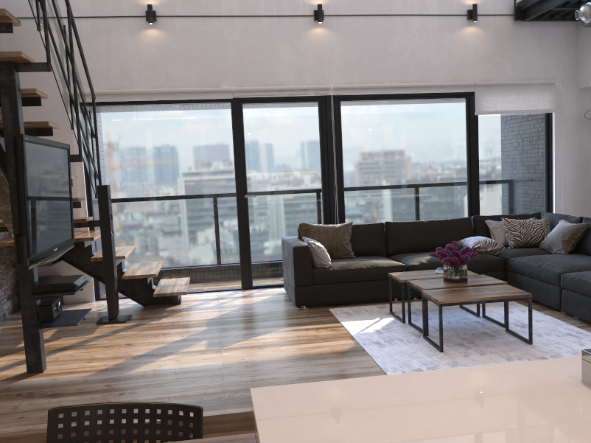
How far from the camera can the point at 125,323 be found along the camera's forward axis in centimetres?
574

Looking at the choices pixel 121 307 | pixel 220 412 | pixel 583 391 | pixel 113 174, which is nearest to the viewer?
pixel 583 391

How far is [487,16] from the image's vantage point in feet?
23.6

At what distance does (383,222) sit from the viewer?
287 inches

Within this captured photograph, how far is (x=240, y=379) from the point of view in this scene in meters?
3.97

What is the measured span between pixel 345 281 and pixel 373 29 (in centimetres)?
285

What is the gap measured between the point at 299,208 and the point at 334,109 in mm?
1140

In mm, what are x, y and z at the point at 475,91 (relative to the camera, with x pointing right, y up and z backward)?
(2002, 1448, -7235)

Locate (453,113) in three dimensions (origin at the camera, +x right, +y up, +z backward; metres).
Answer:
(1.78, 1.22, -7.32)

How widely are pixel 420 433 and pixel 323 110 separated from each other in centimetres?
604

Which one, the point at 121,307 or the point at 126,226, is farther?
the point at 126,226

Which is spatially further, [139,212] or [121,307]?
[139,212]

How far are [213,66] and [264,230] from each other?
179 cm

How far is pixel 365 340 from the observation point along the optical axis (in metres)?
4.68

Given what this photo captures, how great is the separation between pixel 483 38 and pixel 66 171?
15.6 feet

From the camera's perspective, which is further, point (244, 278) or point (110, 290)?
point (244, 278)

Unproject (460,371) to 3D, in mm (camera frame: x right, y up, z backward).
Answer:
(424, -387, -1653)

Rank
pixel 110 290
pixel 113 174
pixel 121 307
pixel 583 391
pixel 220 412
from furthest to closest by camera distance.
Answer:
1. pixel 113 174
2. pixel 121 307
3. pixel 110 290
4. pixel 220 412
5. pixel 583 391

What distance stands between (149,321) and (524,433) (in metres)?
4.87

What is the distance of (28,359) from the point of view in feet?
14.2

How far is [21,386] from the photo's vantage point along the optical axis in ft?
13.4

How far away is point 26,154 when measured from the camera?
3.77 metres

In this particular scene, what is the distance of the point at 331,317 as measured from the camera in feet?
18.2
